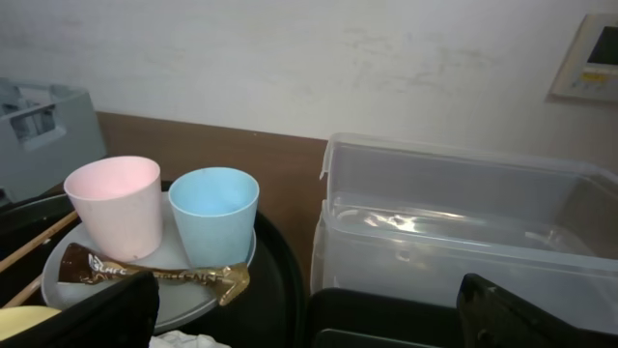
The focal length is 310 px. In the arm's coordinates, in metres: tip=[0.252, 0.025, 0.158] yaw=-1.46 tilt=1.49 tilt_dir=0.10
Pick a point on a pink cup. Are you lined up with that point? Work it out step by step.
Pink cup: at (114, 202)
Where the gripper would land if lowered straight down: below the image
Offset right in the image: about -0.151 m
Offset up in the image: about 0.144 m
Image right, in the arm's axes = (cos(yaw), sin(yaw)) = (cos(-1.46), sin(-1.46)) = (0.111, -0.994)
Image up, in the arm's axes = (-sin(yaw), cos(yaw)) = (0.994, 0.111)
Move = offset right * image right + offset up * image up = -0.151 * (0.111, -0.994) + 0.144 * (0.994, 0.111) = (0.126, 0.166) m
Goal = tip + move = (0.252, 0.025) + (0.126, 0.166) = (0.378, 0.191) m
Length of the move = sqrt(0.126^2 + 0.166^2) = 0.208 m
Lined up (within 0.02 m)? 0.208 >= 0.02, so no
